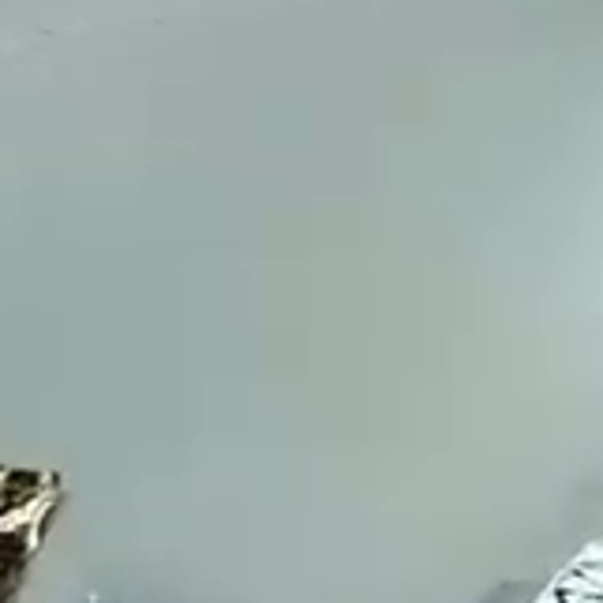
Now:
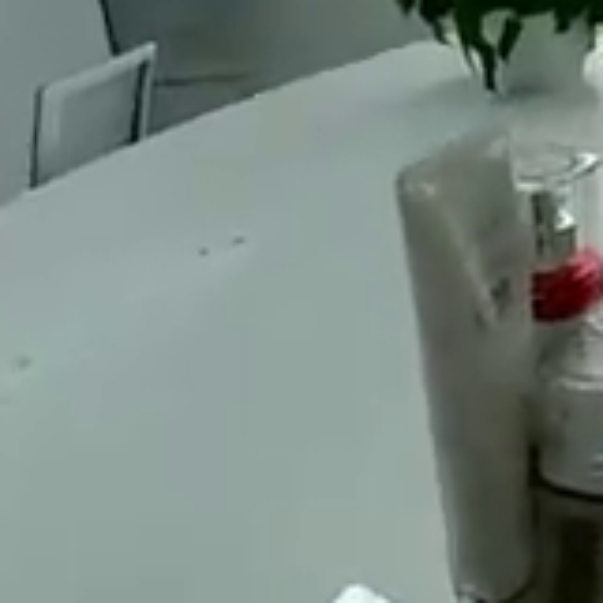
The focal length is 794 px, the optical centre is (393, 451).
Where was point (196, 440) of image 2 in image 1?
[263, 147]
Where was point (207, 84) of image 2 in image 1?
out of view
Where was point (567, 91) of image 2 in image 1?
out of view
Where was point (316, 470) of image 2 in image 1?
[443, 224]
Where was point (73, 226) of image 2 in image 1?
out of view
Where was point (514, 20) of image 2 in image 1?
out of view
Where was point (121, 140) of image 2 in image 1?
out of view
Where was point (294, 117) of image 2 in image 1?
out of view
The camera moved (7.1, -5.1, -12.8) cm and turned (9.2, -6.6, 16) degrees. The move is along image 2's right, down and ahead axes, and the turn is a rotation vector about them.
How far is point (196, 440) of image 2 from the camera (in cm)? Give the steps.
Same point in image 1: (263, 147)
Lens distortion: too large to triangulate
Depth by eye ~ 44.2 cm
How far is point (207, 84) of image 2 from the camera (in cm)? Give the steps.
Same point in image 1: out of view, so can't triangulate
Depth by eye ~ 313.7 cm
